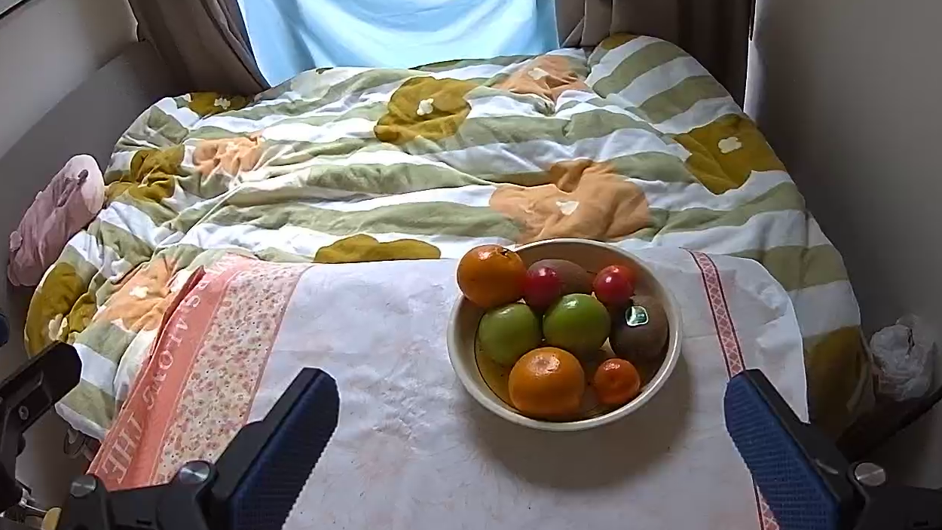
Question: Can you estimate how wide the kiwi at column 642, row 327 actually is? A rough figure will do.
Answer: About 5 cm

